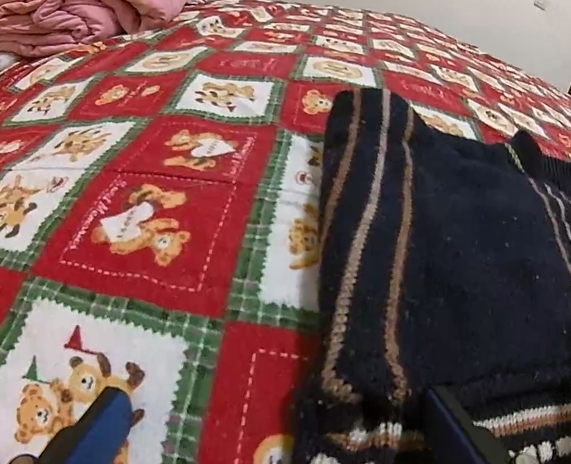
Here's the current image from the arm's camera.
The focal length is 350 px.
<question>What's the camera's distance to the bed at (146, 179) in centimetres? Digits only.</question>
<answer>18.5</answer>
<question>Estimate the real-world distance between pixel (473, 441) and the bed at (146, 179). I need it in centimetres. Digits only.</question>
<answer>19.4</answer>
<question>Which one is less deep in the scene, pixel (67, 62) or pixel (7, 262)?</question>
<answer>pixel (7, 262)</answer>
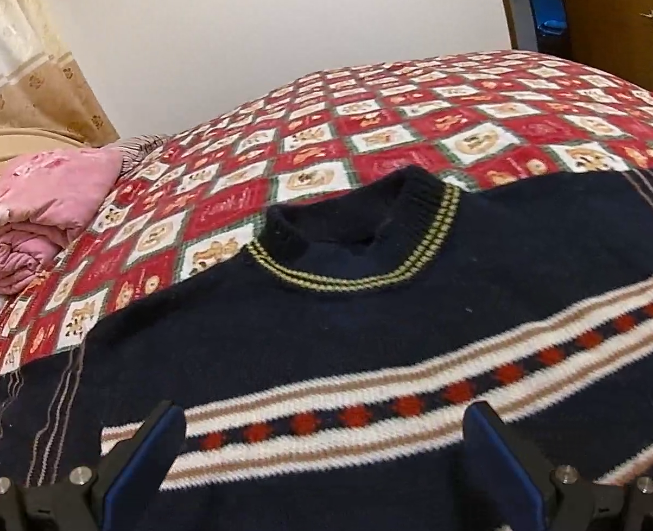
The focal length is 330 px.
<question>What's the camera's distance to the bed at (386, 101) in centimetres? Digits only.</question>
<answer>55.9</answer>
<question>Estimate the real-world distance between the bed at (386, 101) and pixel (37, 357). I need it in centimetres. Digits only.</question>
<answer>67.6</answer>
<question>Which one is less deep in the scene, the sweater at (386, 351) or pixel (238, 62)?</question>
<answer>sweater at (386, 351)</answer>
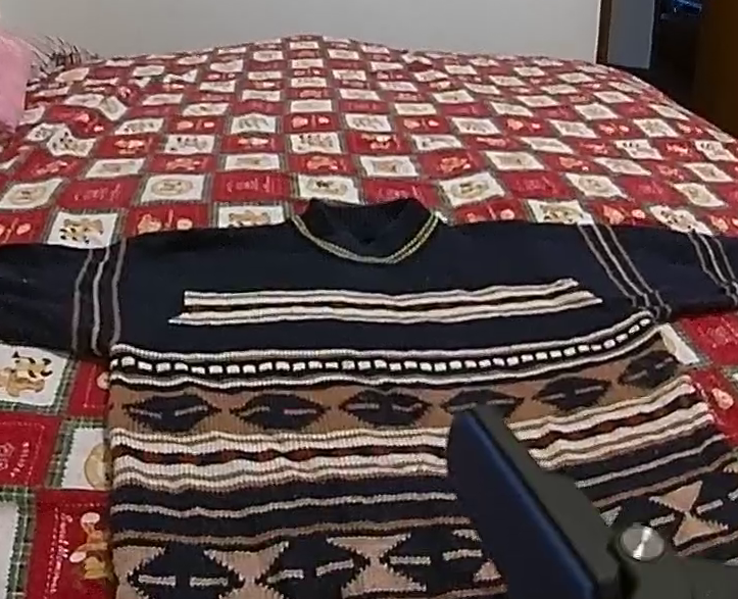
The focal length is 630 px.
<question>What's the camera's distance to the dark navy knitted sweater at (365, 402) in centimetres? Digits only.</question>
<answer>44.8</answer>
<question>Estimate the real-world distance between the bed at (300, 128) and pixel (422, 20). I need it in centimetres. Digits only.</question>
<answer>158.8</answer>
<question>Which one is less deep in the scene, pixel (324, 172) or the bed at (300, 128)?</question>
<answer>pixel (324, 172)</answer>
